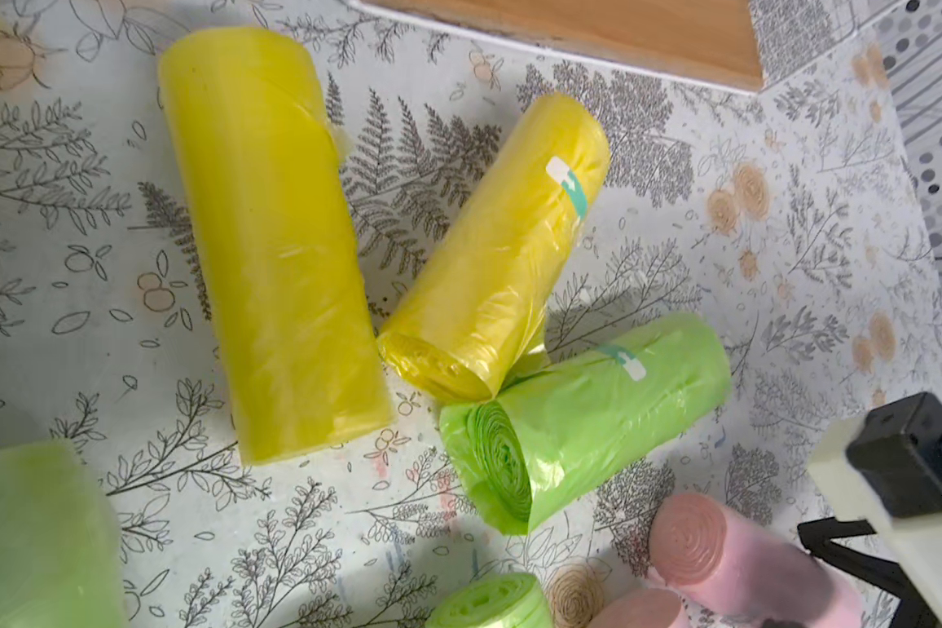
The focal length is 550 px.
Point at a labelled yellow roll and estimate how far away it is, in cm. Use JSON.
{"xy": [237, 78], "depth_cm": 17.6}
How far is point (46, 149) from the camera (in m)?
0.182
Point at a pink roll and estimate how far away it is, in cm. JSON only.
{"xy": [726, 561], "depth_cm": 26.5}
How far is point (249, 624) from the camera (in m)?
0.193
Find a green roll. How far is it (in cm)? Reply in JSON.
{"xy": [536, 445], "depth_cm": 20.7}
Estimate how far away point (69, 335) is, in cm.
17.8
